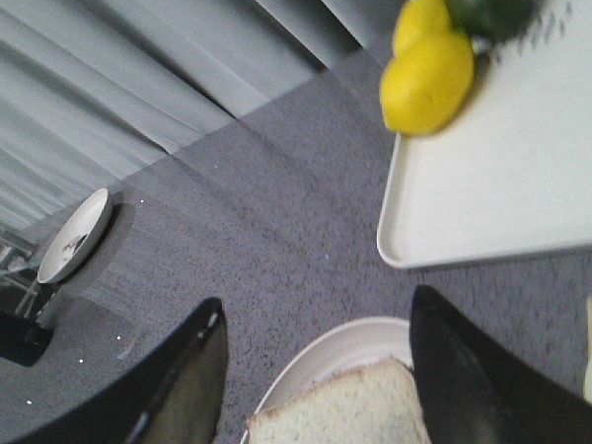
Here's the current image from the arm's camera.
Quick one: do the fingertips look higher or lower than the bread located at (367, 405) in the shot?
higher
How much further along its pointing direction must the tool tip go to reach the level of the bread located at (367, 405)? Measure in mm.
roughly 103mm
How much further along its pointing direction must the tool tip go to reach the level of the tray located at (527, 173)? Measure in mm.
roughly 221mm
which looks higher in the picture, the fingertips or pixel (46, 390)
the fingertips
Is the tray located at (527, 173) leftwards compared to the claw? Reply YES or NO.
NO
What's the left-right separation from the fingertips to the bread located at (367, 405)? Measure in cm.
right: 2.5cm
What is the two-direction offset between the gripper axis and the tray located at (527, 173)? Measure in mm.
right: 142mm, then down: 31mm
